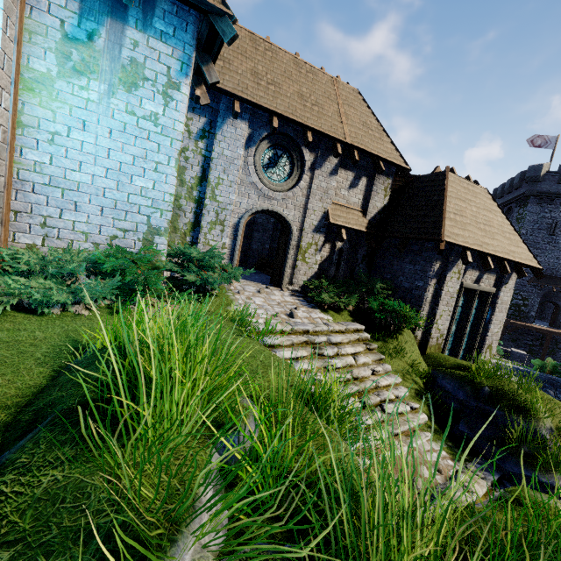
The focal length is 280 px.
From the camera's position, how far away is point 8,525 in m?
1.28

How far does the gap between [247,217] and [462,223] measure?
813cm

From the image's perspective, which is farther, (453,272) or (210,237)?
(453,272)

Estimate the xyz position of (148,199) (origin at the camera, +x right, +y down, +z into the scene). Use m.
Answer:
(-2.84, -1.75, 6.04)

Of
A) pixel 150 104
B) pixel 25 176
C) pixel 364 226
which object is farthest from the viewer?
pixel 364 226

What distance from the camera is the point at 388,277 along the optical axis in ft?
39.5

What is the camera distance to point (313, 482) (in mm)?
2102

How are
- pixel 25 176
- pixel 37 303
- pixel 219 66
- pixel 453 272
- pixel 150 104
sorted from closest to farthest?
1. pixel 37 303
2. pixel 25 176
3. pixel 150 104
4. pixel 219 66
5. pixel 453 272

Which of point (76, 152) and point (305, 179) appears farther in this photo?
point (305, 179)

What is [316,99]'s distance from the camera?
10.8 meters

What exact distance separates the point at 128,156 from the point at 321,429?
6110 mm

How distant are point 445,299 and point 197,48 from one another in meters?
11.2

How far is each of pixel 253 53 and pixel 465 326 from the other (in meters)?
13.4

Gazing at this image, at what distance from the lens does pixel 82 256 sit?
4.96 m

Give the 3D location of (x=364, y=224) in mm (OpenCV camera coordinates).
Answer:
(3549, -2360, 11891)

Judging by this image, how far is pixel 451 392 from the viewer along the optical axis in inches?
320

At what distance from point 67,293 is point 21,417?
299cm

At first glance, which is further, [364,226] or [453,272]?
[364,226]

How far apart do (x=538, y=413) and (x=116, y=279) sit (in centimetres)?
968

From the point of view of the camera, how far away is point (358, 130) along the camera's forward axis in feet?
37.3

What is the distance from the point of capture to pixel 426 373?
949 cm

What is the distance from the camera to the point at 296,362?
6.70 metres

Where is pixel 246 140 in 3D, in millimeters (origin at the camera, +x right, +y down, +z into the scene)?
(-1138, -4716, 9461)
